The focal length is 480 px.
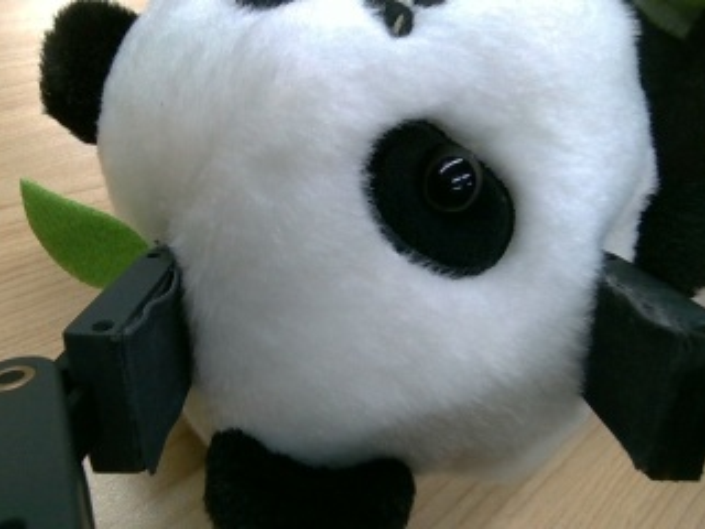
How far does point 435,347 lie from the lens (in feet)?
0.258

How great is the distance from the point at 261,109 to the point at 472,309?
0.154 feet

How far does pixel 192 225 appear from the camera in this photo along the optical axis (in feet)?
0.257

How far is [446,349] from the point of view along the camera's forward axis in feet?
0.259

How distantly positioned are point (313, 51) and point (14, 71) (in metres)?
0.176

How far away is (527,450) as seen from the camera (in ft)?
0.298

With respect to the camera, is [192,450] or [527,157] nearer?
[527,157]

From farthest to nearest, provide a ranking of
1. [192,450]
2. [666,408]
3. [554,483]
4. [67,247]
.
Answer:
[554,483] → [192,450] → [67,247] → [666,408]

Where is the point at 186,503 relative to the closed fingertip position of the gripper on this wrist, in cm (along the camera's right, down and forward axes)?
(-4.5, 5.8, 0.6)

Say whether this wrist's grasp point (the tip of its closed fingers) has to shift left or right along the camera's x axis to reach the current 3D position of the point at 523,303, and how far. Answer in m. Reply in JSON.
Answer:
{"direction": "right", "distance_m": 0.025}

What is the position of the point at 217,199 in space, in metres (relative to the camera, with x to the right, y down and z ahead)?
(-0.024, -0.011, 0.082)

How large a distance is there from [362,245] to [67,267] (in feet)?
0.254

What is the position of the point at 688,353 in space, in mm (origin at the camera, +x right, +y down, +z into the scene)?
(43, 11, 64)

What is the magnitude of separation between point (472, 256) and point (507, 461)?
0.132 feet

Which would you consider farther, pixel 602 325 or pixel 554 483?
pixel 554 483

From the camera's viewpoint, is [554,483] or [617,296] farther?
[554,483]

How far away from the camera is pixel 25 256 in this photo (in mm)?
142

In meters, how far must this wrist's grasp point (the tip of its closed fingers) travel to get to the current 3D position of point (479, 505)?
0.079

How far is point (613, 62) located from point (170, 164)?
3.09 inches

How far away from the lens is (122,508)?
0.374 ft

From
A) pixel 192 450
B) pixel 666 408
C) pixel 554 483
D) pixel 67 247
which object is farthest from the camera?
pixel 554 483

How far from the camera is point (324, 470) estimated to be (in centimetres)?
8.4

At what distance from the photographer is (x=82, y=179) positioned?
0.164 m

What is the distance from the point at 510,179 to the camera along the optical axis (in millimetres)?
78

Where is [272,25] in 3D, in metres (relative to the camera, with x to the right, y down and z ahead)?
(-0.013, -0.038, 0.076)

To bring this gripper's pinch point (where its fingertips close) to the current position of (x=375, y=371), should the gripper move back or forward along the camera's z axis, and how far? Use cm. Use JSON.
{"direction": "back", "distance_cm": 3.3}

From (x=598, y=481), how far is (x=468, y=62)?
0.139 m
